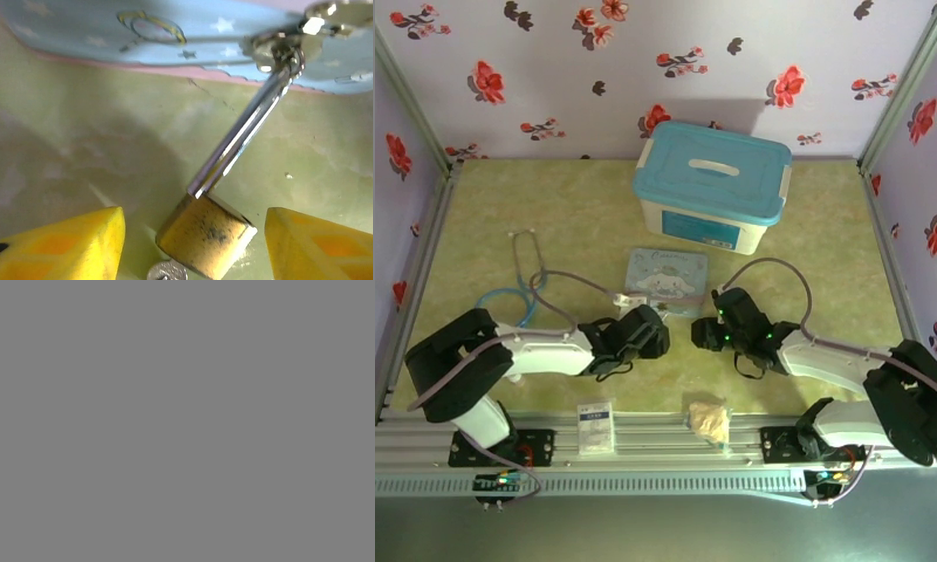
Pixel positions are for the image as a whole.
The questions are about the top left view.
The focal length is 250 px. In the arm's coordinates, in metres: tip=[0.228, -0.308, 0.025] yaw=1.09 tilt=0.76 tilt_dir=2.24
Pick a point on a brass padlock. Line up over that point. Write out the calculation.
Brass padlock: at (208, 233)
Where the gripper would land: (194, 204)
Gap right in the picture ≈ -0.002 m
Gap up in the picture ≈ -0.007 m
Picture right, in the arm's axes = (cos(yaw), sin(yaw)) = (cos(1.09), sin(1.09)) = (0.462, 0.887)
Picture up, in the arm's axes = (-sin(yaw), cos(yaw)) = (-0.887, 0.462)
Move = gap right × picture right + gap up × picture up = -0.002 × (0.462, 0.887) + (-0.007) × (-0.887, 0.462) = (0.005, -0.005) m
Target = tip + move = (0.228, -0.308) + (0.005, -0.005) = (0.233, -0.313) m
Length of the move = √(0.005² + (-0.005)²) = 0.007 m
Lined up before moving (within 0.02 m)? 0.007 < 0.02, so yes
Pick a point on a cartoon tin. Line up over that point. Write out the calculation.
Cartoon tin: at (179, 42)
Where the gripper would land: (194, 204)
Gap right in the picture ≈ -0.014 m
Gap up in the picture ≈ 0.051 m
Picture right, in the arm's axes = (cos(yaw), sin(yaw)) = (cos(1.09), sin(1.09)) = (0.462, 0.887)
Picture up, in the arm's axes = (-sin(yaw), cos(yaw)) = (-0.887, 0.462)
Move = gap right × picture right + gap up × picture up = -0.014 × (0.462, 0.887) + 0.051 × (-0.887, 0.462) = (-0.052, 0.011) m
Target = tip + move = (0.228, -0.308) + (-0.052, 0.011) = (0.176, -0.297) m
Length of the move = √((-0.052)² + 0.011²) = 0.053 m
Lined up before moving (within 0.02 m)? 0.053 ≥ 0.02, so no
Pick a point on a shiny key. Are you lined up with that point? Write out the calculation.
Shiny key: at (346, 13)
Where the gripper would land: (194, 204)
Gap right in the picture ≈ 0.014 m
Gap up in the picture ≈ 0.048 m
Picture right, in the arm's axes = (cos(yaw), sin(yaw)) = (cos(1.09), sin(1.09)) = (0.462, 0.887)
Picture up, in the arm's axes = (-sin(yaw), cos(yaw)) = (-0.887, 0.462)
Move = gap right × picture right + gap up × picture up = 0.014 × (0.462, 0.887) + 0.048 × (-0.887, 0.462) = (-0.036, 0.035) m
Target = tip + move = (0.228, -0.308) + (-0.036, 0.035) = (0.192, -0.273) m
Length of the move = √((-0.036)² + 0.035²) = 0.050 m
Lined up (within 0.02 m)? 0.050 ≥ 0.02, so no
